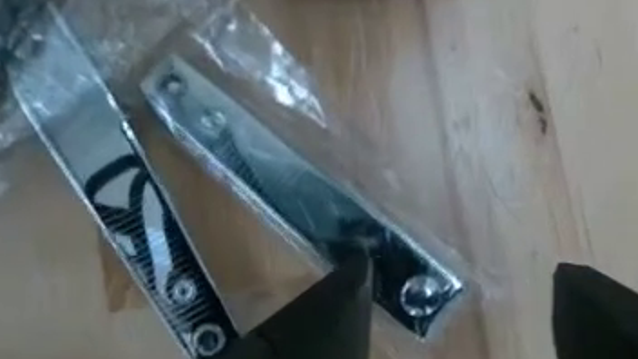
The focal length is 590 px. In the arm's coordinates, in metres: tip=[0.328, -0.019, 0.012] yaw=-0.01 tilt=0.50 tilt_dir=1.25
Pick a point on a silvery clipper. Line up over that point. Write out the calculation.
Silvery clipper: pixel (301, 196)
Where the gripper would land: (438, 273)
Offset right in the image ~ -0.030 m
Offset up in the image ~ 0.017 m
Image right, in the arm's axes = (cos(yaw), sin(yaw)) = (cos(-0.01), sin(-0.01)) = (1.000, -0.010)
Image up, in the arm's axes = (-sin(yaw), cos(yaw)) = (0.010, 1.000)
Move = offset right * image right + offset up * image up = -0.030 * (1.000, -0.010) + 0.017 * (0.010, 1.000) = (-0.030, 0.017) m
Goal = tip + move = (0.328, -0.019) + (-0.030, 0.017) = (0.298, -0.002) m
Distance to move = sqrt((-0.030)**2 + 0.017**2) = 0.034 m
Lined up to begin with (within 0.02 m)? 0.034 >= 0.02, so no
